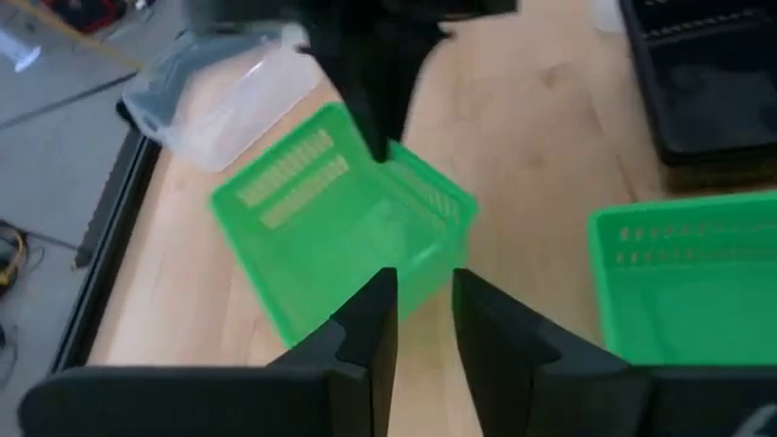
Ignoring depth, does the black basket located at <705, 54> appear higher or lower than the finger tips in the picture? higher
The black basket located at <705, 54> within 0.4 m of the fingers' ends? yes
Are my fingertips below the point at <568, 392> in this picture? no
